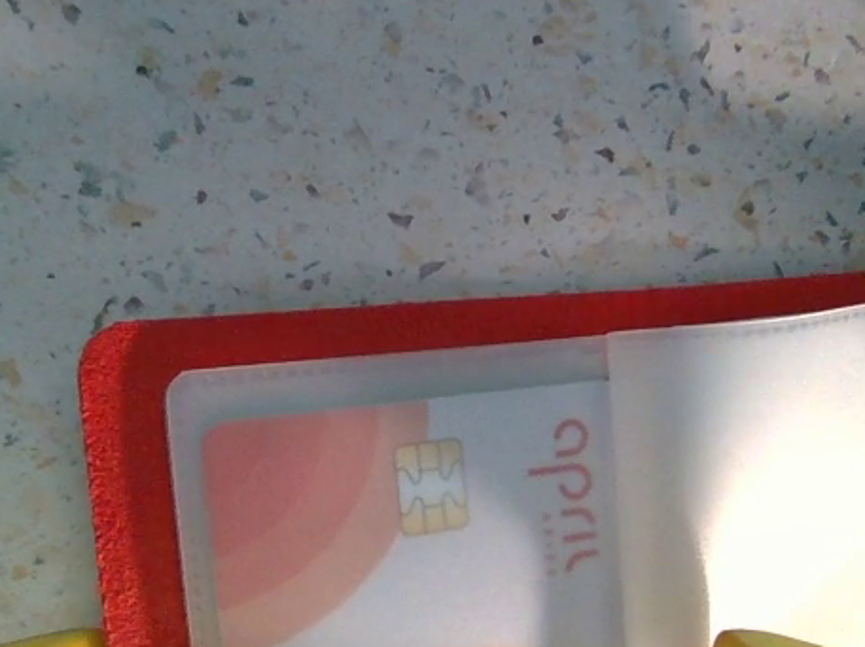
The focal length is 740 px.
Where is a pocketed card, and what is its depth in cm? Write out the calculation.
Pixel: (413, 555)
Edge pixels: (222, 646), (619, 616)
Apparent size = sqrt((619 - 222)**2 + (646 - 616)**2) = 398 px
Actual size ~ 4.9 cm
Distance from the camera = focal length * actual size / apparent size = 740 * 4.9 / 398 = 9.1 cm
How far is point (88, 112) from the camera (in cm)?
9.1
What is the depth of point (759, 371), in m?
0.098
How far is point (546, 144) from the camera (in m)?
0.101
